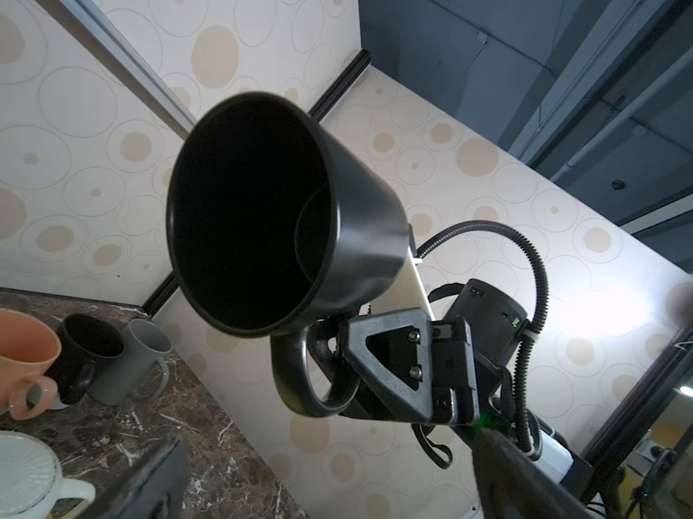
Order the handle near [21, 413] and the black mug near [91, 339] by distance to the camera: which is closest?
The handle.
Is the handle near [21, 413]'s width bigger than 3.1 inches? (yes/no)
no
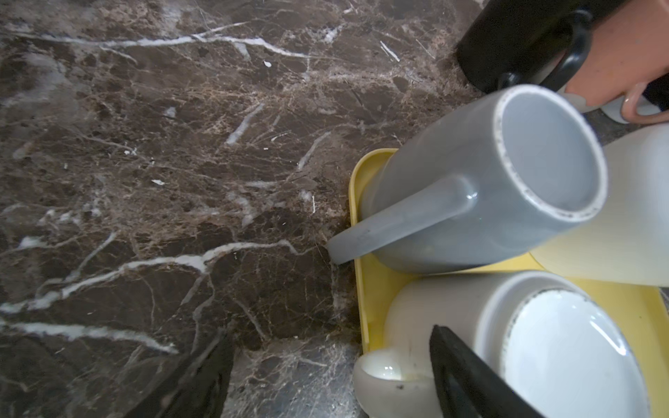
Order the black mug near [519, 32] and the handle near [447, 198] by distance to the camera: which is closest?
The handle.
